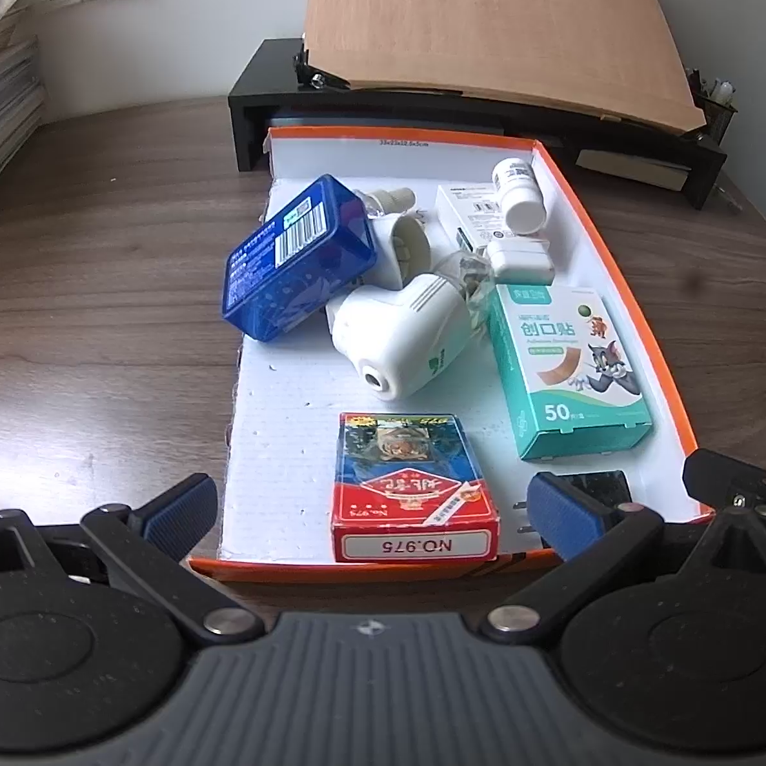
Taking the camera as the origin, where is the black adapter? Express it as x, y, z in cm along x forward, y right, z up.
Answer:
[20.7, 10.9, -5.6]
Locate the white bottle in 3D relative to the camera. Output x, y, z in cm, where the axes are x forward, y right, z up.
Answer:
[28.9, 9.2, 11.0]
